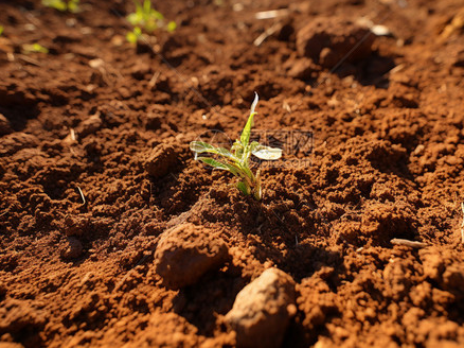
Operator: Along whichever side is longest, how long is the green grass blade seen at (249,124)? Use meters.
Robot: 0.043 metres
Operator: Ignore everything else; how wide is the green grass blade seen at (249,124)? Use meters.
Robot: 0.005 metres
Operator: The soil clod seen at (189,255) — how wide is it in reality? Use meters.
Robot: 0.049 metres
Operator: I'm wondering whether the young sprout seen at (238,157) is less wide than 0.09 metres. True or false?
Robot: true
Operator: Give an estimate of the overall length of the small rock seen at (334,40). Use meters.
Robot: 0.095 metres
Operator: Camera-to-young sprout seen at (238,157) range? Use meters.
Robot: 0.283 metres
